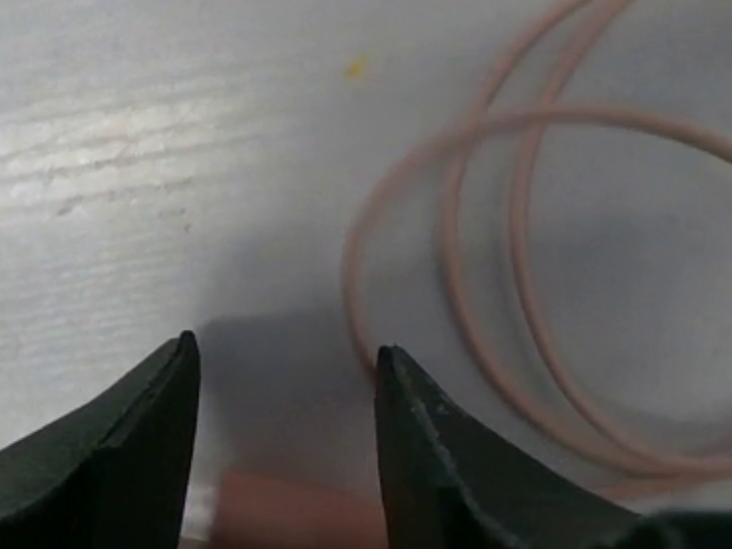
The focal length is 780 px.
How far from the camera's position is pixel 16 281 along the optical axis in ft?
0.491

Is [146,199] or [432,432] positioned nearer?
[432,432]

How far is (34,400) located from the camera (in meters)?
0.154

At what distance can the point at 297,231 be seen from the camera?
15.1 cm

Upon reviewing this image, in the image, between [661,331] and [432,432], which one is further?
[661,331]

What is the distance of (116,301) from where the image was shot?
0.496 ft

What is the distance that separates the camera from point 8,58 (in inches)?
5.61

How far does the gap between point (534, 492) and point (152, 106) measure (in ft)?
0.336

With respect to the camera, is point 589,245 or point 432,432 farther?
point 589,245

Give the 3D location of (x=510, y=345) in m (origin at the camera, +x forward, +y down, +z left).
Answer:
(0.157, 0.014, -0.028)

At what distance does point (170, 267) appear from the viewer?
5.93 inches

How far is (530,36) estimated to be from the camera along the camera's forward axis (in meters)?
0.147

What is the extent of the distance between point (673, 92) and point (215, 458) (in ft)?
0.375

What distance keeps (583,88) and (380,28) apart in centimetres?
4.0

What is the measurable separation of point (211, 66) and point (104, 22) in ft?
0.071

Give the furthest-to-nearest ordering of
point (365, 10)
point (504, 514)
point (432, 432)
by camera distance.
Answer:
point (365, 10)
point (432, 432)
point (504, 514)

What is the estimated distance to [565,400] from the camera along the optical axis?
159 mm

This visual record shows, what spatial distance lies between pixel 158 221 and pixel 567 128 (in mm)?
81

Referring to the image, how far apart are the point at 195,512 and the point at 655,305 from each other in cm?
10.1

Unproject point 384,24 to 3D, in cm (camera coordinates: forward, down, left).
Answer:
(14.5, -4.7, -0.3)

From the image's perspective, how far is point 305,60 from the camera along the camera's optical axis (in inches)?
5.73

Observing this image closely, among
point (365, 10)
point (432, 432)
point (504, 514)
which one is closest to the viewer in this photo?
point (504, 514)

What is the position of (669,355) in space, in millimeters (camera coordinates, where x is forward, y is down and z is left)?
(159, 16, -60)
